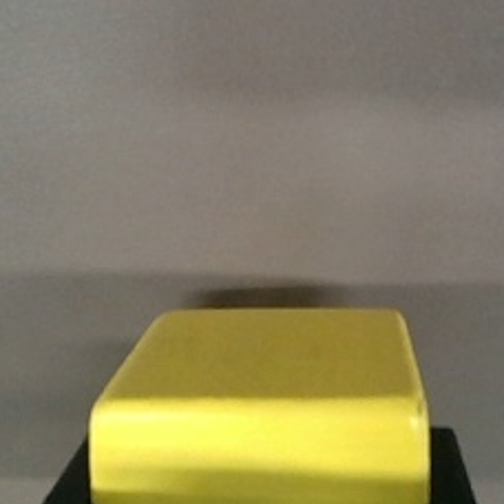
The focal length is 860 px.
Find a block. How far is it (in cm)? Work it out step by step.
Location: (257, 436)
Opposite edges: (96, 499), (425, 499)
Size in pixels = 425 − 96 = 329 px
Actual size ≈ 5.0 cm
Depth = focal length × actual size / size in pixels = 860 × 5.0 / 329 = 13.1 cm
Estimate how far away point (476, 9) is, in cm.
16.9
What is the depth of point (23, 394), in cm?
18.9
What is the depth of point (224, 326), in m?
0.167
